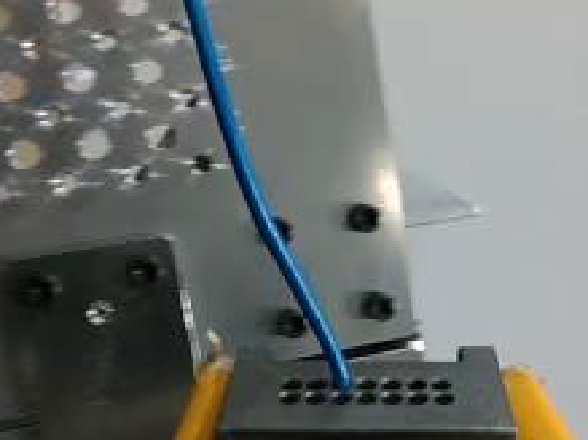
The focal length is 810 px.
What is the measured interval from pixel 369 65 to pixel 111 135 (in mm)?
83

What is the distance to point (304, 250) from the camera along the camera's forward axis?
262mm

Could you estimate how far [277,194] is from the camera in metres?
0.260

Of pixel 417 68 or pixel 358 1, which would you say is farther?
pixel 417 68

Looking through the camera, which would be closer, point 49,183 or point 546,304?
point 49,183

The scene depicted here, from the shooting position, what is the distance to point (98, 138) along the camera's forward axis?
252 millimetres

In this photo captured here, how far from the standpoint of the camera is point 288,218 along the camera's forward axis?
26.1cm

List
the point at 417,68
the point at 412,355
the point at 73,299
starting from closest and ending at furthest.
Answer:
the point at 73,299 < the point at 412,355 < the point at 417,68

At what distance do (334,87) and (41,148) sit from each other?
0.091 metres

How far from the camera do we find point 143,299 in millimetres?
250

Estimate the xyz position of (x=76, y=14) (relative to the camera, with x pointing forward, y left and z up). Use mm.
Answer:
(249, 64, 60)

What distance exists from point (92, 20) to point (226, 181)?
61 mm

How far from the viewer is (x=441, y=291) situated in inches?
11.76

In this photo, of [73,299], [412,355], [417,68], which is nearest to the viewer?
[73,299]

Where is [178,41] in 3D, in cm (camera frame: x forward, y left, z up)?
(25.4, 3.5, 5.4)

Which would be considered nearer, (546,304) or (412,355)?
(412,355)

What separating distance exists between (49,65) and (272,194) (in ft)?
0.247

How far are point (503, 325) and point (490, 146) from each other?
70 mm

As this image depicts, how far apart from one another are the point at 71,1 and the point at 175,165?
2.18 inches

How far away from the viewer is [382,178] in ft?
0.869

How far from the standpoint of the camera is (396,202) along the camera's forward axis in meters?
0.266

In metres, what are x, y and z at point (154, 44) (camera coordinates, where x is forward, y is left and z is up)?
(0.253, 0.042, 0.053)

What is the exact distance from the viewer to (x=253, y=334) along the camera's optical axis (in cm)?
26.1
